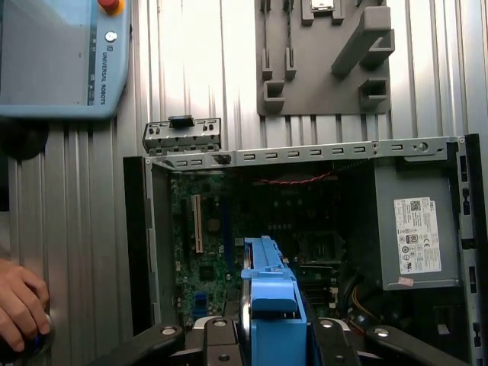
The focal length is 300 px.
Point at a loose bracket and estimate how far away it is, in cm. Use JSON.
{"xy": [183, 136], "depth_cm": 34.3}
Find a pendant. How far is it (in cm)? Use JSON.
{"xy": [61, 53], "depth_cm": 45.8}
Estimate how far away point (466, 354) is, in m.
0.310
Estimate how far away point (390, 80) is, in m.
0.474
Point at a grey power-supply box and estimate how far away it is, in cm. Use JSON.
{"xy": [415, 235], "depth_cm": 31.1}
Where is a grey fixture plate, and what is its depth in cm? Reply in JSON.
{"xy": [328, 53], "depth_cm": 47.1}
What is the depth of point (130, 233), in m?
0.302
